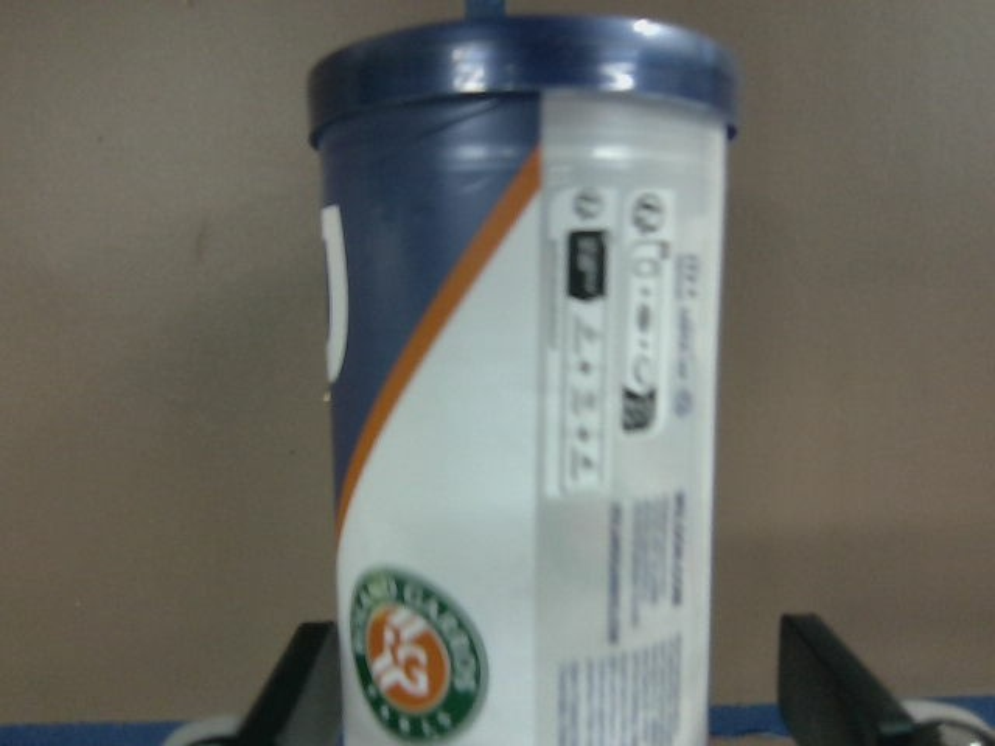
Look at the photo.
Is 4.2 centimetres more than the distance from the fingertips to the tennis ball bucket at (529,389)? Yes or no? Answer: No.
